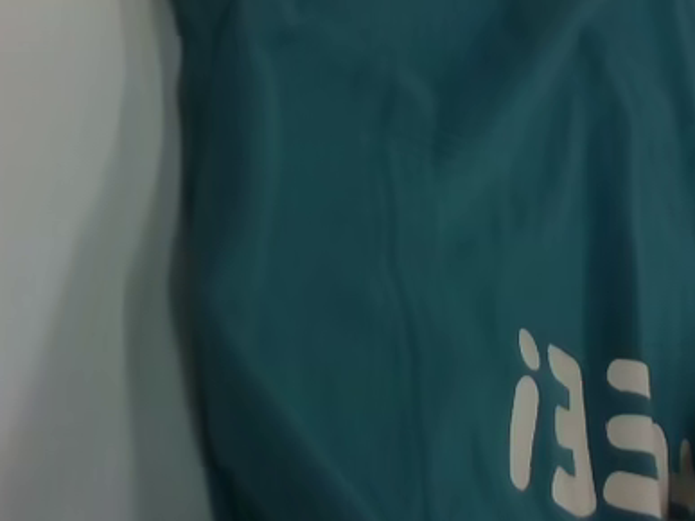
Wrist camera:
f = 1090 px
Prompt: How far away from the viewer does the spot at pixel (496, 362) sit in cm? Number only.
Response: 32.7

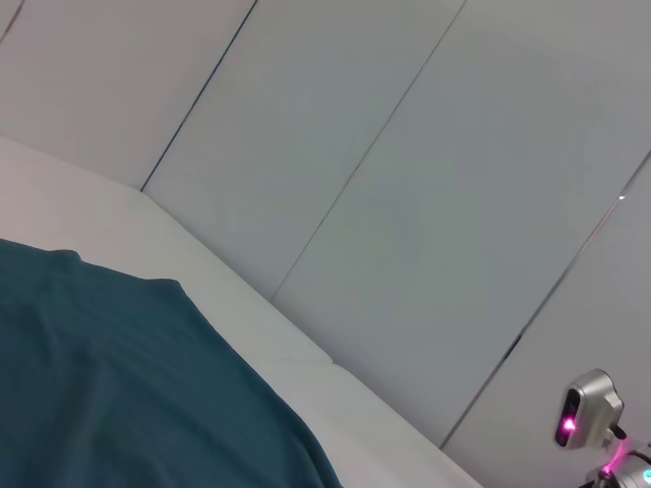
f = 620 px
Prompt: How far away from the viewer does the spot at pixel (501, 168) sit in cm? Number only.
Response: 93.6

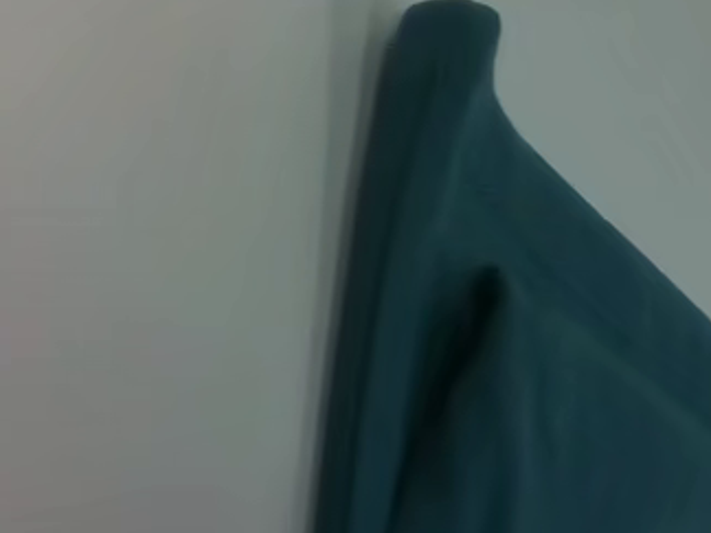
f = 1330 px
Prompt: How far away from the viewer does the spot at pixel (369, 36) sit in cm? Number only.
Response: 24.3

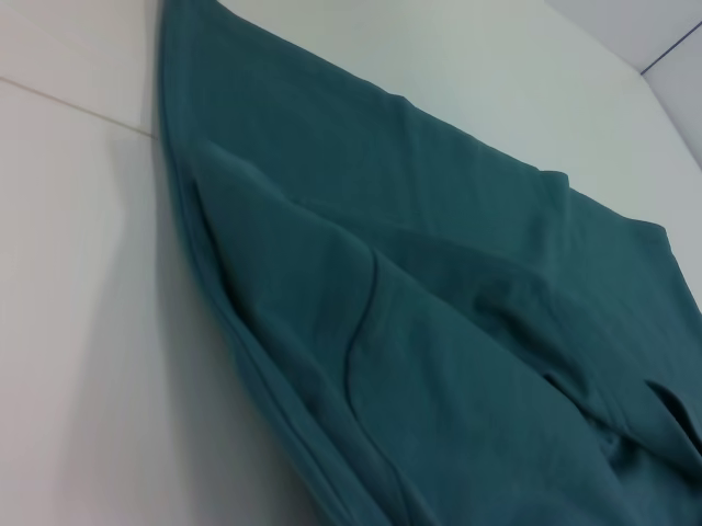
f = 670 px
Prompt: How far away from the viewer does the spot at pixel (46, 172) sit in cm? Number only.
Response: 26.5

